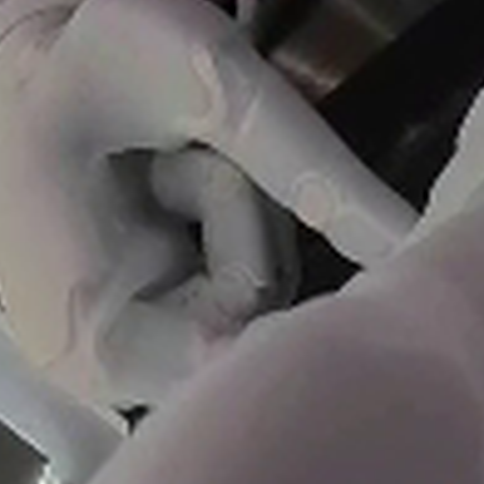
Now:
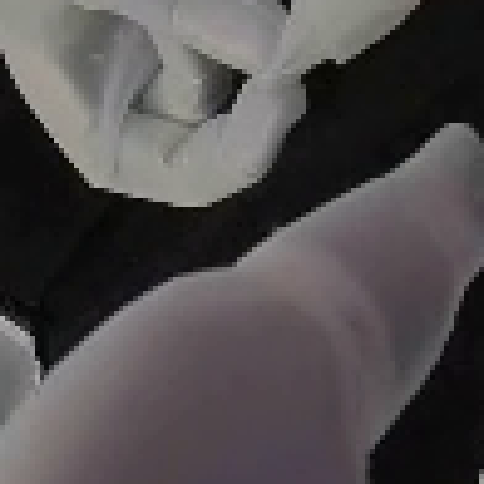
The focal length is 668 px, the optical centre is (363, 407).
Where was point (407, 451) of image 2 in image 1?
out of view
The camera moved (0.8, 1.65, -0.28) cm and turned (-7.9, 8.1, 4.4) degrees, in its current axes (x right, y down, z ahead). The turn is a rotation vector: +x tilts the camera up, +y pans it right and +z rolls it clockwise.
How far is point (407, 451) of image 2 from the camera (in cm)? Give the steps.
Same point in image 1: out of view, so can't triangulate
Estimated depth ≈ 78.0 cm
